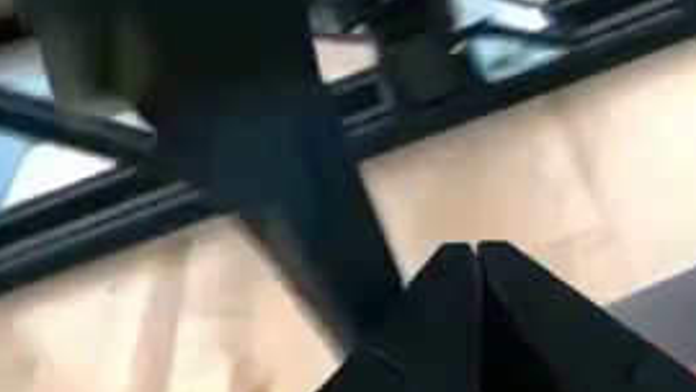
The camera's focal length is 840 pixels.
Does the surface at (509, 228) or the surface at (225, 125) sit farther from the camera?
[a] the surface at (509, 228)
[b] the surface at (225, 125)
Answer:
[a]
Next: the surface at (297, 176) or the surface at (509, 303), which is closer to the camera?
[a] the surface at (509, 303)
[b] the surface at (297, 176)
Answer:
[a]
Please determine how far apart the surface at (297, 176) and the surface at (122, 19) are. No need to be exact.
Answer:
29 mm.
